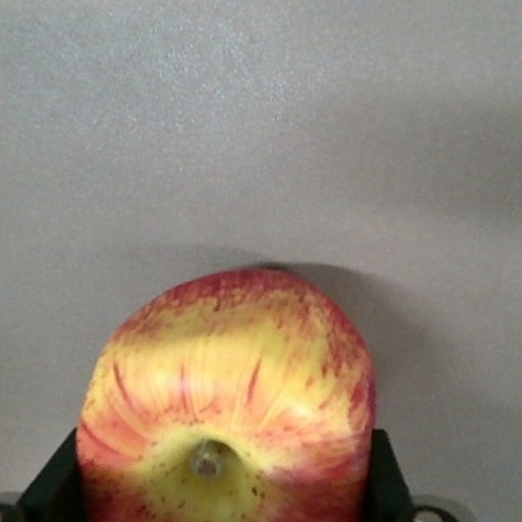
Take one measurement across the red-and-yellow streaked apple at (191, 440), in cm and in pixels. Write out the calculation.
True size: about 6.2 cm
Endpoints: (78, 440), (369, 440)
Size in the image = 369 - 78 = 291 px
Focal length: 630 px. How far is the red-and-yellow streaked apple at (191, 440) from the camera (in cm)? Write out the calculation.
Distance = focal length * true size / size in the image = 630 * 6.2 / 291 = 13.4 cm
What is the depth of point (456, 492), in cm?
17.8
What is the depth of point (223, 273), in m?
0.161
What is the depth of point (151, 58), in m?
0.174
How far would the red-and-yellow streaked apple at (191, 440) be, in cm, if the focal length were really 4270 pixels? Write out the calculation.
Distance = focal length * true size / size in the image = 4270 * 6.2 / 291 = 91.0 cm
